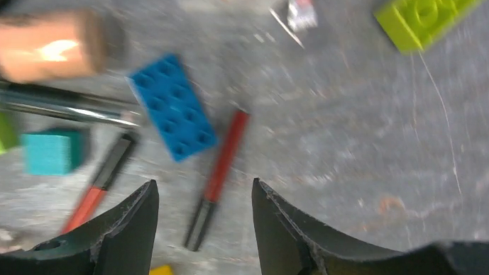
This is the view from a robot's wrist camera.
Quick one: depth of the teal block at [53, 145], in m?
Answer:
0.179
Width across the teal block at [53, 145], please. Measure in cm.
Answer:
3.4
